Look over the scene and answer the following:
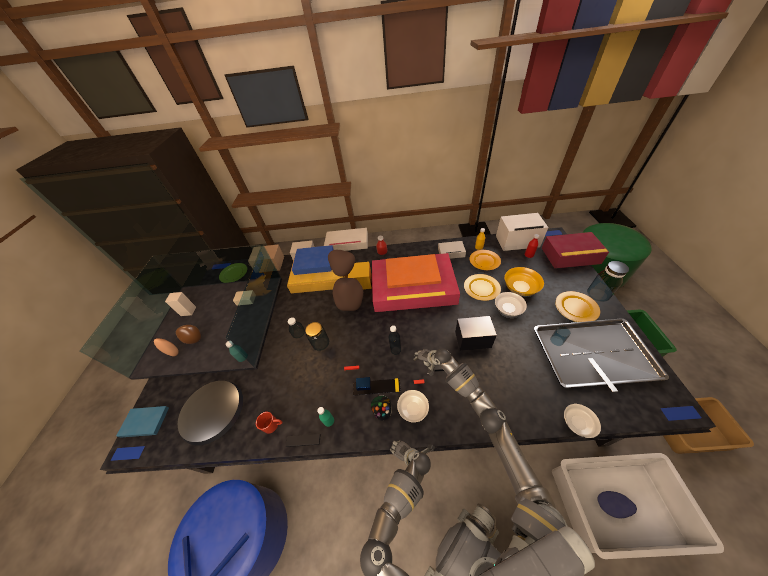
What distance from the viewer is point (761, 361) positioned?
229.0 cm

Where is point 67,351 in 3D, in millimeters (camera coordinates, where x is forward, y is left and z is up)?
(2721, 3081, -618)

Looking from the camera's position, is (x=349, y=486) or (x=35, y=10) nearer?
(x=349, y=486)

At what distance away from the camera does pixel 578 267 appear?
6.944ft

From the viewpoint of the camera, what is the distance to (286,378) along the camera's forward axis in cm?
174.0

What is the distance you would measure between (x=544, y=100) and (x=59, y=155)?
4.245 metres

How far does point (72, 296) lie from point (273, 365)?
2.644m

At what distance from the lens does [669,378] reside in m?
1.529

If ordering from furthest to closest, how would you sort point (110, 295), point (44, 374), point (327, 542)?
1. point (110, 295)
2. point (44, 374)
3. point (327, 542)

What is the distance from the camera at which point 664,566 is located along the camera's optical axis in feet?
5.244

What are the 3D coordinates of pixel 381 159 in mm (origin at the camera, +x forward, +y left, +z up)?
(3167, 28, 1456)

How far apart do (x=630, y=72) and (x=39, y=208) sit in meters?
5.335

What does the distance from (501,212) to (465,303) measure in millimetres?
2325

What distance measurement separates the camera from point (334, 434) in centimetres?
150.0

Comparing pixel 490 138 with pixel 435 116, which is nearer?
pixel 435 116

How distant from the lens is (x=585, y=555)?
64.9 centimetres

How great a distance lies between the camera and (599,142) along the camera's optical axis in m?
3.130

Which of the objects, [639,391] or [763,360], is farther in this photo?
[763,360]

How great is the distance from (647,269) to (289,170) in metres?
4.113

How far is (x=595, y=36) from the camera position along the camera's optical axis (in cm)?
210.4

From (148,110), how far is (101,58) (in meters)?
0.420

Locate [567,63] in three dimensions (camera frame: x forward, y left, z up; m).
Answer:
(2.220, -1.458, 1.783)

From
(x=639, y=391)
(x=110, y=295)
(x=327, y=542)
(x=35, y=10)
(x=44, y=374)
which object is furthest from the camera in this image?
(x=110, y=295)
